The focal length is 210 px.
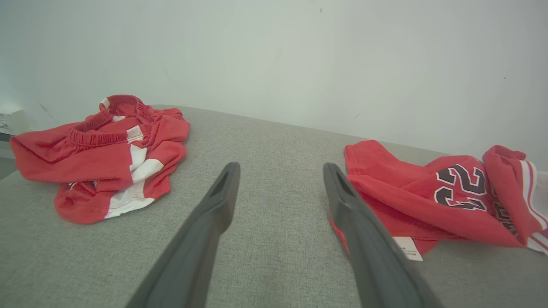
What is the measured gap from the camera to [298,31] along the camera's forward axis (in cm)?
52.6

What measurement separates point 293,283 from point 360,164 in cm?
20.9

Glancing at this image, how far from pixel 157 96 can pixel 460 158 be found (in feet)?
2.48

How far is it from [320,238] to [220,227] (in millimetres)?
164

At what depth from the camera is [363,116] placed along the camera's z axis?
0.63 metres

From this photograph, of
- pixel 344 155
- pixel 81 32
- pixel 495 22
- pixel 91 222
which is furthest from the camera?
pixel 81 32

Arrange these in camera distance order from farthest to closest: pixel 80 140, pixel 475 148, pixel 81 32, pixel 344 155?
pixel 475 148 → pixel 81 32 → pixel 344 155 → pixel 80 140

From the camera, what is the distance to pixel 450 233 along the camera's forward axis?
0.699 feet

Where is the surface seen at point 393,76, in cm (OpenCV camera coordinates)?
(33.7, -24.1, 57.0)

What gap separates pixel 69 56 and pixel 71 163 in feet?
1.98

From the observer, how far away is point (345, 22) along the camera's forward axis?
512 mm

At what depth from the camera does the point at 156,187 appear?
0.23m

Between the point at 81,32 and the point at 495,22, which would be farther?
the point at 81,32

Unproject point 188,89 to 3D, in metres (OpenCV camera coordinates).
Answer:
(-0.257, -0.219, 0.612)

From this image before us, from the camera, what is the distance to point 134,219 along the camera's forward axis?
20.4 centimetres

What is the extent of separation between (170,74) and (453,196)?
70.3 centimetres

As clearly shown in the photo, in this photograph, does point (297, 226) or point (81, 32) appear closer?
point (297, 226)

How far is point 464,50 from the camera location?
527 mm

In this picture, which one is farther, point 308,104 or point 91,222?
point 308,104

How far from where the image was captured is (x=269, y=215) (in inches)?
9.01

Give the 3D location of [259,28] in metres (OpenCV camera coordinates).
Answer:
(-0.039, -0.347, 0.527)

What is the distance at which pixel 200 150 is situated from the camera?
0.31 m

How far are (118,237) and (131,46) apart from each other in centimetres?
59.7
